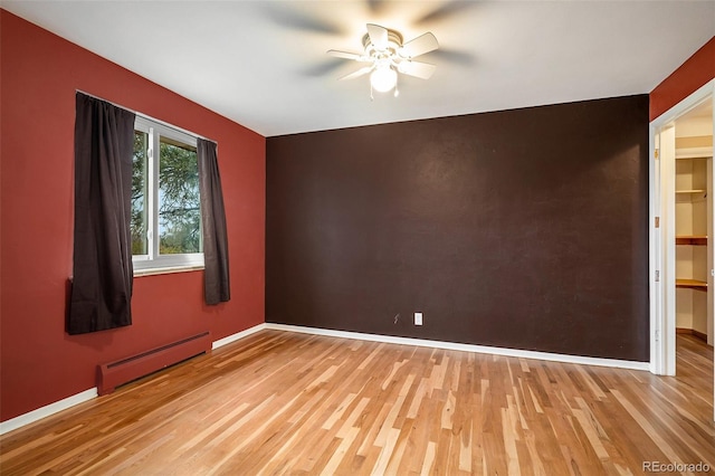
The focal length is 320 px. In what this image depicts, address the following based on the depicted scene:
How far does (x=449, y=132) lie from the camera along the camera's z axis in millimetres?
3723

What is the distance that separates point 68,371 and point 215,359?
120 cm

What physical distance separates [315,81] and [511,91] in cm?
182

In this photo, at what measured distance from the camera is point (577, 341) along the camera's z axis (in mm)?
3254

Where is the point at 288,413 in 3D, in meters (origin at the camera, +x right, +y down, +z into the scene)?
(-0.48, 1.24, 2.28)

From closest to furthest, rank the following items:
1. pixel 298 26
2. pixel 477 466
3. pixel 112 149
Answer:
pixel 477 466, pixel 298 26, pixel 112 149

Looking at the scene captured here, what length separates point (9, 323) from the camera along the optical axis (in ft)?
6.72

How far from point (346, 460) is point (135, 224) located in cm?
262

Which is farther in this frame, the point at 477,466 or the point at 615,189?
the point at 615,189

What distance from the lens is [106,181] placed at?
2.52 metres

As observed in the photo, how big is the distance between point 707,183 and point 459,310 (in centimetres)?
346

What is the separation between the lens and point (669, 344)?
2912mm

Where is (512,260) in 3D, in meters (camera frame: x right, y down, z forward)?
(1.66, 0.25, 3.48)

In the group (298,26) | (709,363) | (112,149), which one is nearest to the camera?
(298,26)

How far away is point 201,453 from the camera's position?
1.86m

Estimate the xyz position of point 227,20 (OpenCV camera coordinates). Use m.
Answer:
(-0.83, -1.39, 2.08)

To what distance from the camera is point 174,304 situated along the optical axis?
10.4ft

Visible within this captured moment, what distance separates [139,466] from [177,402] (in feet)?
2.32

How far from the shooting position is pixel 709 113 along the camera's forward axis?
3.47 meters

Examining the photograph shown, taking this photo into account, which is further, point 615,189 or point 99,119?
point 615,189

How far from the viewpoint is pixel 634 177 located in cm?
312

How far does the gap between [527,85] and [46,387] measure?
4.44m

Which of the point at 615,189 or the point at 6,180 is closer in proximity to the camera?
the point at 6,180
